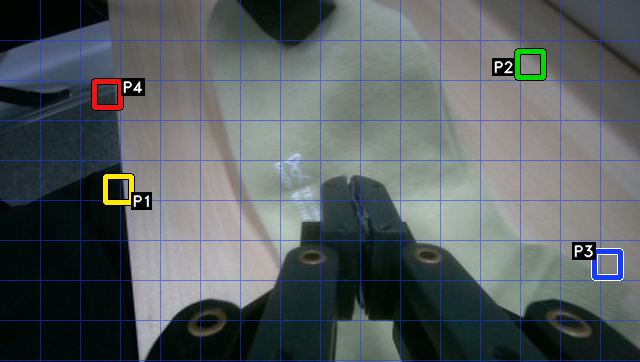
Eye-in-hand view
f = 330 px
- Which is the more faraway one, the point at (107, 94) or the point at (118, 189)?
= point at (107, 94)
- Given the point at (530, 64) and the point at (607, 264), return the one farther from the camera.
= point at (530, 64)
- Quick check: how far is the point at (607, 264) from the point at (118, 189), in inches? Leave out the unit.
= 12.4
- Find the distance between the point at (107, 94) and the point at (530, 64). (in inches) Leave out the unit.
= 51.3
